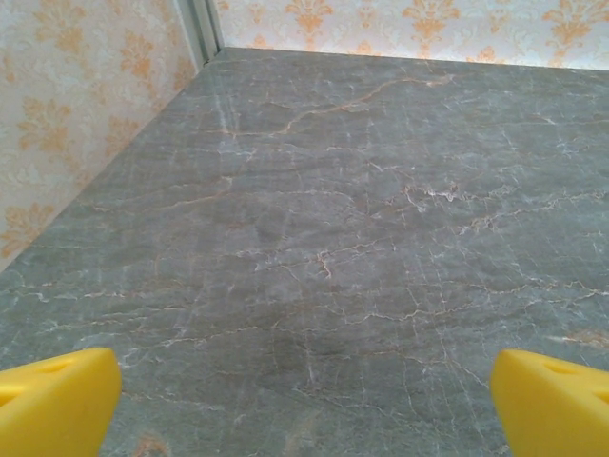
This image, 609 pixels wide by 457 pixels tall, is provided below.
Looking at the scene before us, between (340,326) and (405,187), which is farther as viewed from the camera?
(405,187)

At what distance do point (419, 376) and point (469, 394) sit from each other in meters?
0.025

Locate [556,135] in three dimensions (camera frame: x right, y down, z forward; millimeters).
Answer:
(216, -79, 313)

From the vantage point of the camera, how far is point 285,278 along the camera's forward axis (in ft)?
0.802

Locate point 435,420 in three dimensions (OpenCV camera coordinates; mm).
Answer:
(66, 94, 182)

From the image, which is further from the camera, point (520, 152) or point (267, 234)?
point (520, 152)

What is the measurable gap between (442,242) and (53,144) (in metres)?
0.348

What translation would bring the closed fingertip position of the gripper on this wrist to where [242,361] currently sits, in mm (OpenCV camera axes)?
(-34, 40, 117)

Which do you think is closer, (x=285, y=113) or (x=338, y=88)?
(x=285, y=113)

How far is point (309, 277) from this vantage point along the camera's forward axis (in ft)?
0.796

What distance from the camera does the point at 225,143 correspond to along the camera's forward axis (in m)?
0.349

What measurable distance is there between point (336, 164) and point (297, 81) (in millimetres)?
151

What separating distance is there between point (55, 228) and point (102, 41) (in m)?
0.205

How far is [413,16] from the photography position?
1.385ft

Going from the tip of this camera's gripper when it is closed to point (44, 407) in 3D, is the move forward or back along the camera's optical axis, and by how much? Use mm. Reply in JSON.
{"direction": "back", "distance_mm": 25}

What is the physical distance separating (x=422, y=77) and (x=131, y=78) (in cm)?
32.1

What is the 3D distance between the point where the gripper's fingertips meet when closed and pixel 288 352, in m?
0.123

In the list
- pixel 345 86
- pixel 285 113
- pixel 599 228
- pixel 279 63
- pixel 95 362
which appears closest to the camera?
pixel 95 362

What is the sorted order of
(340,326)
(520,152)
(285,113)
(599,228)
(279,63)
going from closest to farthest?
(340,326) < (599,228) < (520,152) < (285,113) < (279,63)

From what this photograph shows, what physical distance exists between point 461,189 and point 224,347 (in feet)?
0.669

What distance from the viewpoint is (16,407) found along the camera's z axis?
0.064 m

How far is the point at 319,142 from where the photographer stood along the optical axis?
33.7 centimetres

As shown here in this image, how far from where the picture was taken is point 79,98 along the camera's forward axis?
362mm

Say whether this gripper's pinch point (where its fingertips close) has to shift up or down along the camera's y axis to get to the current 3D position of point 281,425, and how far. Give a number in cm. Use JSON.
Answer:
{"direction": "down", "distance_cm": 6.4}

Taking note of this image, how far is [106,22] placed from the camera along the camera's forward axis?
1.230 feet

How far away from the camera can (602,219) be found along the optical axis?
25.1 cm

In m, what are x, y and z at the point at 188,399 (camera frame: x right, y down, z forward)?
(-0.059, 0.091, 0.199)
